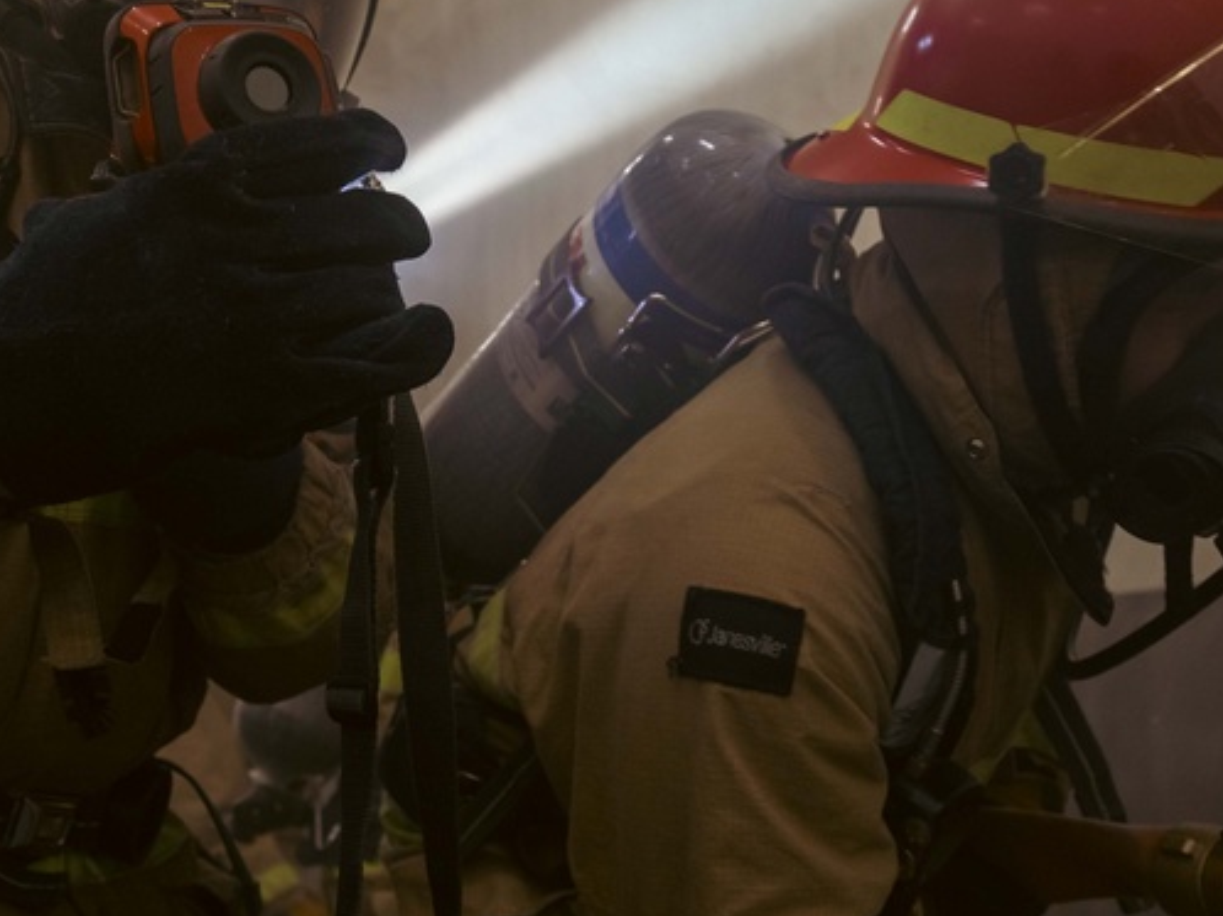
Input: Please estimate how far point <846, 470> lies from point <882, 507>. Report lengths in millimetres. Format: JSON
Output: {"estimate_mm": 28}
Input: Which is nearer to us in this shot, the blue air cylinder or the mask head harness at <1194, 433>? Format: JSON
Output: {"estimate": "mask head harness"}
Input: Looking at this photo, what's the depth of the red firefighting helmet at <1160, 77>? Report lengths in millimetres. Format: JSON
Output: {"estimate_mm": 920}
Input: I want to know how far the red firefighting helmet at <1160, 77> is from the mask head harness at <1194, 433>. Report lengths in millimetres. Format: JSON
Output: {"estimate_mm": 197}
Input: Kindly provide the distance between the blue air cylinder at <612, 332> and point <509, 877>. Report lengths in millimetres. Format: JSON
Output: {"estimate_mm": 365}
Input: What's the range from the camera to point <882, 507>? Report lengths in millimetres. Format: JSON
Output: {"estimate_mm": 873}
